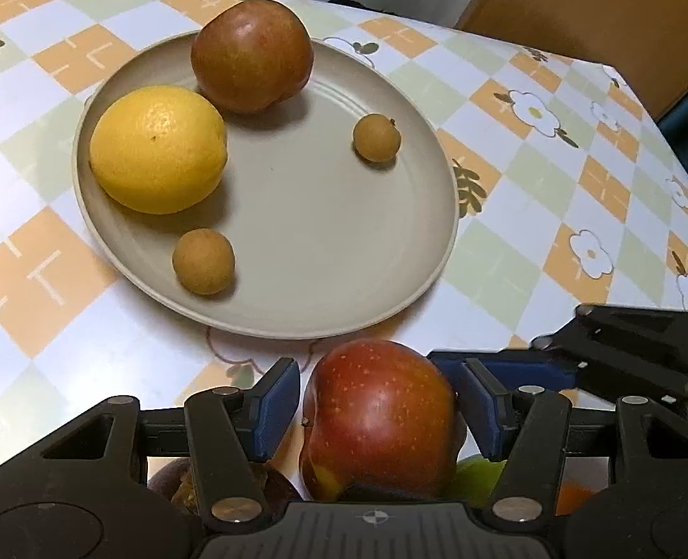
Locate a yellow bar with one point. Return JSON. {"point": null}
Is pixel (x=653, y=495) at less than 4 cm from the camera? Return JSON. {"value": false}
Measured from the camera, is pixel (x=157, y=232) farther than pixel (x=488, y=416)? Return JSON. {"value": true}
Please tell me the depth of the red apple located at (x=380, y=422) as seen from the camera. (in centimetres) Return JSON. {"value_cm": 13.3}
